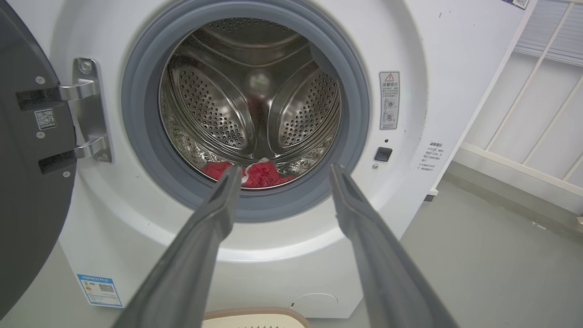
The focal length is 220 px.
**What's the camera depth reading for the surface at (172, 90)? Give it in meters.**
0.63

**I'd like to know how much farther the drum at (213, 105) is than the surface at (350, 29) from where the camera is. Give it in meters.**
0.42

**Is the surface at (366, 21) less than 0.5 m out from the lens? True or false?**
True

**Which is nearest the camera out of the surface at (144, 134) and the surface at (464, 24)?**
surface at (464, 24)

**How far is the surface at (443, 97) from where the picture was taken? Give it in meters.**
0.28

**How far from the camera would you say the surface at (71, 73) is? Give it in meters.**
0.25

